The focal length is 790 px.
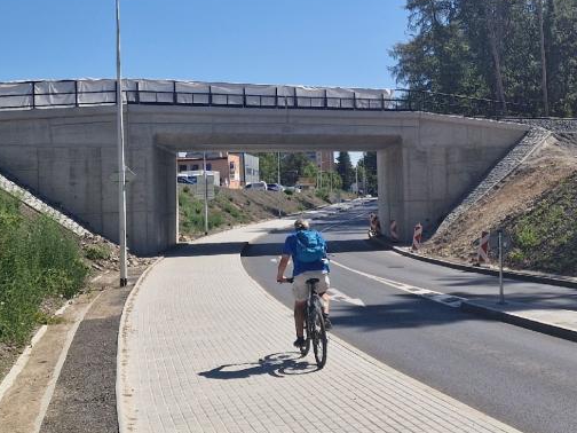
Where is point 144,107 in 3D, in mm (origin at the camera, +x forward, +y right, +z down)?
(34437, -5989, -4656)

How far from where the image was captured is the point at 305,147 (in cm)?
4265

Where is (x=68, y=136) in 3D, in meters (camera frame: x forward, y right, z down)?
(33.90, -8.91, -3.31)

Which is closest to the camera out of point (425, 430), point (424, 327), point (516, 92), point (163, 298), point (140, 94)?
point (425, 430)

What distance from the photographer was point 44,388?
9.52m

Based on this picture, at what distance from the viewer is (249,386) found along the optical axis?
915 centimetres

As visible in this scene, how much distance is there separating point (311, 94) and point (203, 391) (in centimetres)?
3071

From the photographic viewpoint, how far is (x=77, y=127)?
33.9 meters

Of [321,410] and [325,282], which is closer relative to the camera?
[321,410]

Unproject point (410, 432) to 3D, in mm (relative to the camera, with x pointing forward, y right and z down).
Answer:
(6874, 1060, 1866)

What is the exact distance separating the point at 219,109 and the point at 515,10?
97.4 ft

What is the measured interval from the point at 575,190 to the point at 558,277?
779 cm

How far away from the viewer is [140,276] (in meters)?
24.8

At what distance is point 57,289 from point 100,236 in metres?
15.4

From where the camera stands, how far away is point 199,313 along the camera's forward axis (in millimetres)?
15901

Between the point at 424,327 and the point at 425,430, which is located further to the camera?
the point at 424,327

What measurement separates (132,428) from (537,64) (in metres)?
53.9

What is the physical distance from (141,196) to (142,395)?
26.1 m

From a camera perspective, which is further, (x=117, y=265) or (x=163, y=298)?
(x=117, y=265)

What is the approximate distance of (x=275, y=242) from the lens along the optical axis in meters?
43.3

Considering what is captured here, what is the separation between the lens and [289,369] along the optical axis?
9946mm

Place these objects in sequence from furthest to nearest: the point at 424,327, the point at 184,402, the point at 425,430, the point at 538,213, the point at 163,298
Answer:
the point at 538,213
the point at 163,298
the point at 424,327
the point at 184,402
the point at 425,430

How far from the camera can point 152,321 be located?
15.1m
